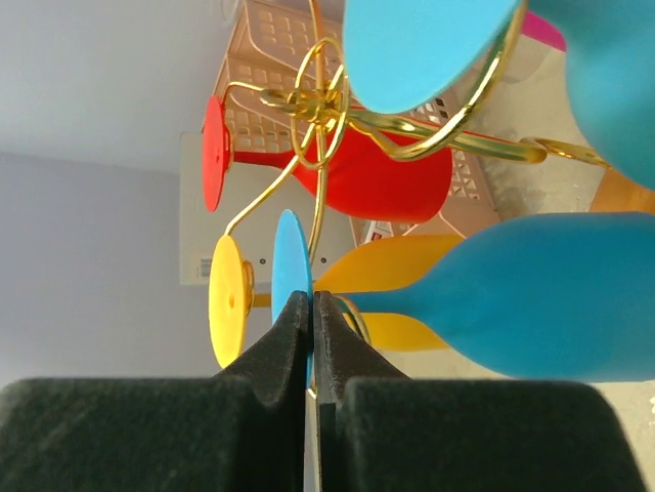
Question: Range to the point at (404, 76)? I need it in millimetres.
Answer: Around 98 millimetres

Question: How much farther into the scene does the point at (278, 165) lie than the point at (514, 345)? I need it in millimetres.
Answer: Around 131 millimetres

Question: what is distance between the point at (58, 79) and the point at (278, 165)
I need it in millimetres.
Answer: Around 520 millimetres

